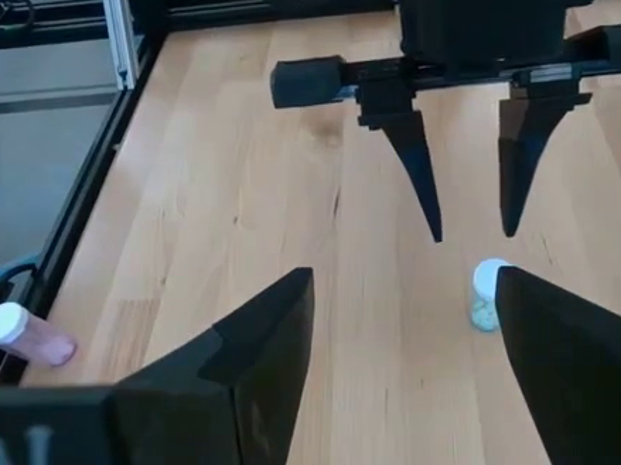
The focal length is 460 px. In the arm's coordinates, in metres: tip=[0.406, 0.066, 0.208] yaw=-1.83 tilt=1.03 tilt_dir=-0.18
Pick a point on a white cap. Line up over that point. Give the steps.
White cap: pixel (4, 321)
Where the gripper would land: (431, 452)
Gap right in the image ≈ -0.270 m
Gap up in the image ≈ 0.069 m
Image right, in the arm's axes = (cos(yaw), sin(yaw)) = (cos(-1.83), sin(-1.83)) = (-0.256, -0.967)
Image up, in the arm's axes = (-sin(yaw), cos(yaw)) = (0.967, -0.256)
Move = gap right · image right + gap up · image up = -0.270 · (-0.256, -0.967) + 0.069 · (0.967, -0.256) = (0.136, 0.243) m
New position = tip + move = (0.406, 0.066) + (0.136, 0.243) = (0.542, 0.309) m
Length of the move = √(0.136² + 0.243²) = 0.278 m
Lined up already (within 0.02 m)? 0.278 ≥ 0.02, so no
